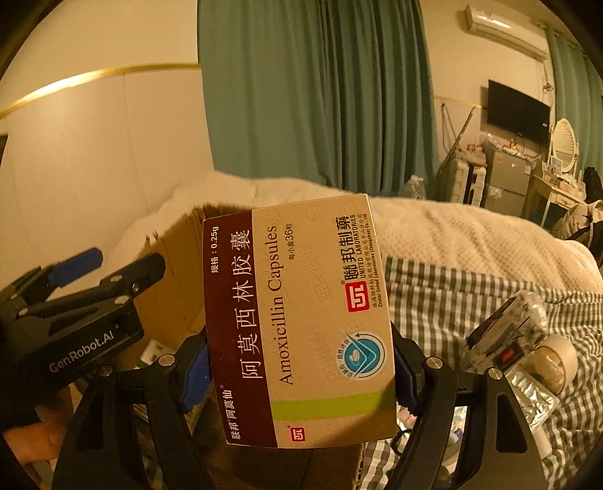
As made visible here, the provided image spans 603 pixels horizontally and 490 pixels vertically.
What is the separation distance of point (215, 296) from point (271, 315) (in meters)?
0.025

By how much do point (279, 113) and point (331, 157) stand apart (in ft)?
2.818

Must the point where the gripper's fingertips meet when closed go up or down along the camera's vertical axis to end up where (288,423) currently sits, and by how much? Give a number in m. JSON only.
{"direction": "down", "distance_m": 0.027}

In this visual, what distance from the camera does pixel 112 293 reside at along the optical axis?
8.3 cm

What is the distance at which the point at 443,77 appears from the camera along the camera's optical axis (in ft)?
4.168

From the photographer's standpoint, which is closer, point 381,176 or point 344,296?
point 344,296

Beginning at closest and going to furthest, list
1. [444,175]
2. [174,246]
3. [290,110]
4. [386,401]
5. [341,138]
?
[386,401]
[174,246]
[290,110]
[444,175]
[341,138]

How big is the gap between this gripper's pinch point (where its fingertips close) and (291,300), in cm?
5.0

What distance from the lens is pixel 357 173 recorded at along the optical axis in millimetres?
2176

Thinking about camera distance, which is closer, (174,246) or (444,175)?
(174,246)

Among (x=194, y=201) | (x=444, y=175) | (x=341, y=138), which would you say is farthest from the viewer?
(x=341, y=138)

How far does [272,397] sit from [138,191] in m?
0.699

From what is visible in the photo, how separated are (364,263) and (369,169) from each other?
2244mm

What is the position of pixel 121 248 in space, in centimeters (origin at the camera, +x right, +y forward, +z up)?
(-40.6, 41.3, 0.9)

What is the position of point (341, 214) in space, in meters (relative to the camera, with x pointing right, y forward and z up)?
(0.016, 0.089, 0.015)

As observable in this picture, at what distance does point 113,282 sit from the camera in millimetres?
88

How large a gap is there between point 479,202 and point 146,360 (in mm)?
1989

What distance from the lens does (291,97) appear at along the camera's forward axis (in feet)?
4.010

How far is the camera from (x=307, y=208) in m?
0.092

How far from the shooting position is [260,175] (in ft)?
3.843

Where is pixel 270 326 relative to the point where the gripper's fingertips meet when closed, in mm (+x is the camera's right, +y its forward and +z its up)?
(-12, -48, 10)

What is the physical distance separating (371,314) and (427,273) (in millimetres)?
300

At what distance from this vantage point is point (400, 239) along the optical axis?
1.242 ft

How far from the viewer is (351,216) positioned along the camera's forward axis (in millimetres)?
88

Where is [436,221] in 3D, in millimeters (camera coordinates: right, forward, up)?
(276, 412, 63)

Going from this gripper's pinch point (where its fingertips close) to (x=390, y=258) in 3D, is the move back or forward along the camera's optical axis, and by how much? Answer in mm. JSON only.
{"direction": "forward", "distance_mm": 226}

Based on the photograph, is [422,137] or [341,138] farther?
[341,138]
